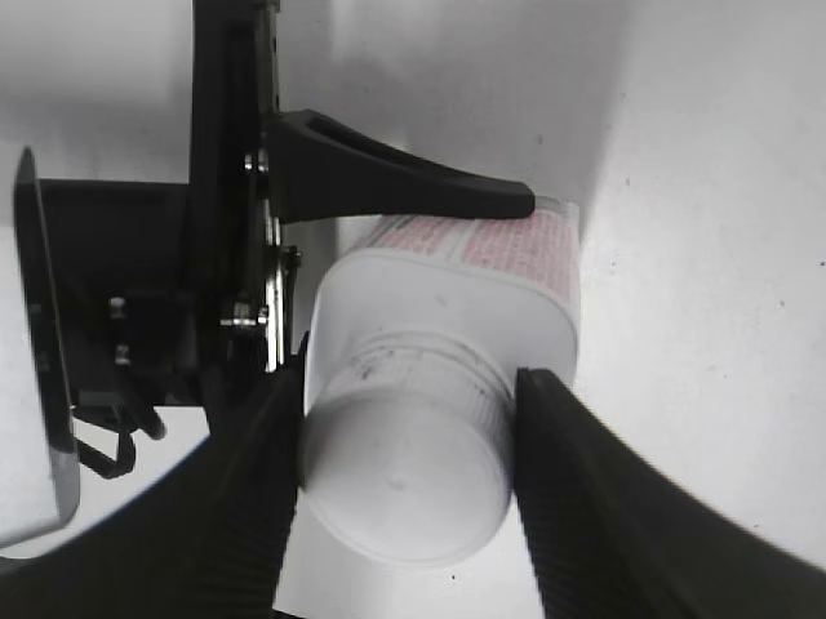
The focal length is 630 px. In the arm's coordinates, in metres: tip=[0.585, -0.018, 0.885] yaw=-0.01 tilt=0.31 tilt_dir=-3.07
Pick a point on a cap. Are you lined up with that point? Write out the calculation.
Cap: at (402, 481)
Spot straight below the gripper: (409, 418)
Error right in the picture ≈ 0.003 m
Error up in the picture ≈ 0.000 m
Picture right, in the arm's axes = (cos(yaw), sin(yaw)) = (cos(-0.01), sin(-0.01)) = (1.000, -0.010)
Picture up, in the arm's axes = (-sin(yaw), cos(yaw)) = (0.010, 1.000)
Move = error right × picture right + error up × picture up = 0.003 × (1.000, -0.010) + 0.000 × (0.010, 1.000) = (0.003, 0.000) m
Goal = tip + move = (0.585, -0.018) + (0.003, 0.000) = (0.588, -0.018) m
Distance to move = √(0.003² + 0.000²) = 0.003 m
Lined up (within 0.02 m)? 0.003 < 0.02, so yes
